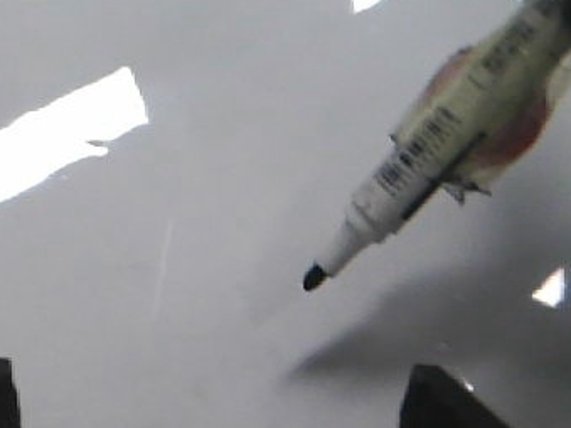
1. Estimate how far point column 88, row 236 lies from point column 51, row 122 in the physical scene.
39 mm
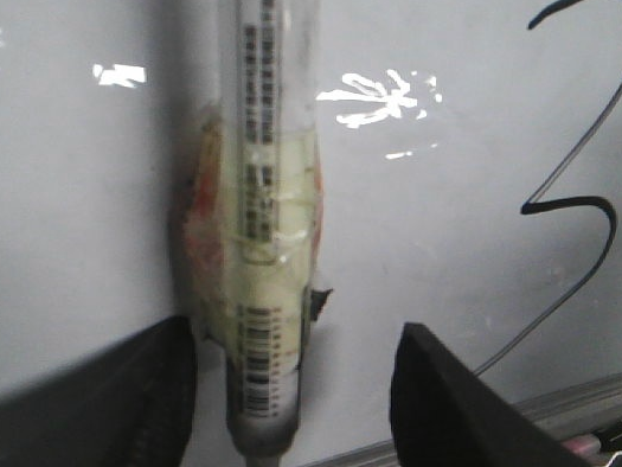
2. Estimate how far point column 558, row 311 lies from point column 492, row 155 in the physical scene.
73 mm
